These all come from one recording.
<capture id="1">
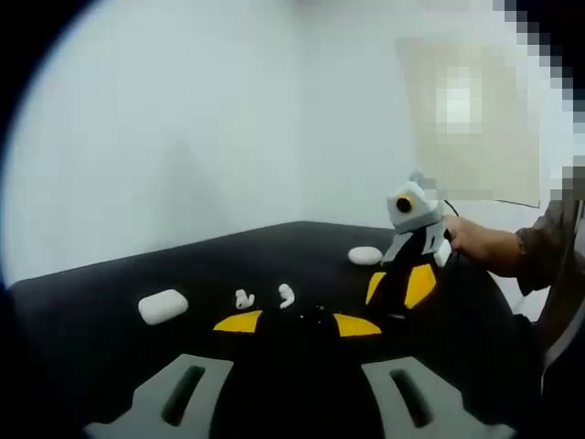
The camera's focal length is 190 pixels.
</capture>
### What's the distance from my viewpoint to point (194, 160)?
Approximately 46.4 cm.

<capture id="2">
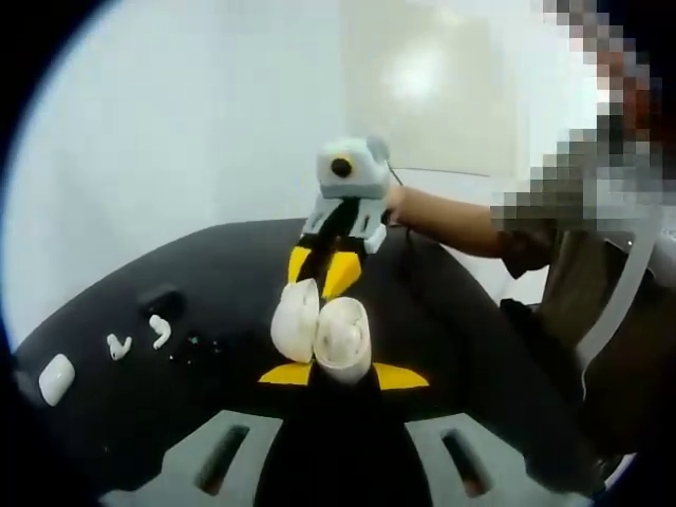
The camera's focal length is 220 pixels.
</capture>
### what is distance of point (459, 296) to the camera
Approximately 19.8 cm.

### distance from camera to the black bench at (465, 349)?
Approximately 13.0 cm.

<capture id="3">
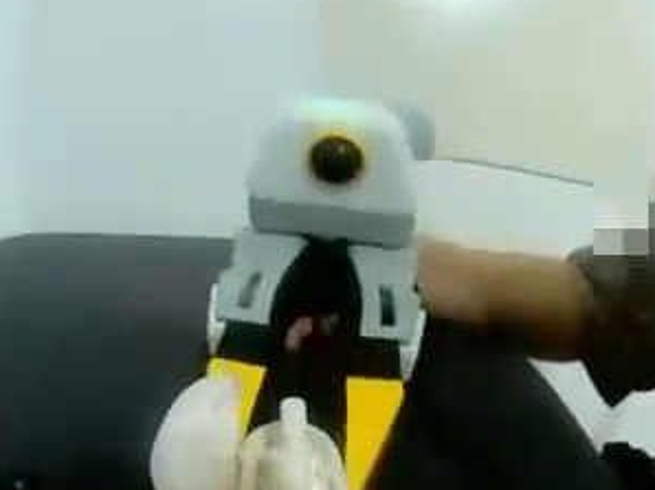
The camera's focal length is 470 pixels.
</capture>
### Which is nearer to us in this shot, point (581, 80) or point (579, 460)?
Point (579, 460).

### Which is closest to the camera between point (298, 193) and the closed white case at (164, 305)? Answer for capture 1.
The closed white case at (164, 305).

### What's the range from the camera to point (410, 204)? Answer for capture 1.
Approximately 22.9 cm.

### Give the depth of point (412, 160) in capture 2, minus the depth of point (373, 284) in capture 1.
38.6 cm.

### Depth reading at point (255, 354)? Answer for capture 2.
Approximately 13.6 cm.

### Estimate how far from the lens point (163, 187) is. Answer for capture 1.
Approximately 40.8 cm.

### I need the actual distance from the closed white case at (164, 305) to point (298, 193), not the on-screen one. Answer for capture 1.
Approximately 72.3 cm.

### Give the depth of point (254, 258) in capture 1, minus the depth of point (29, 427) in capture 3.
21.7 cm.

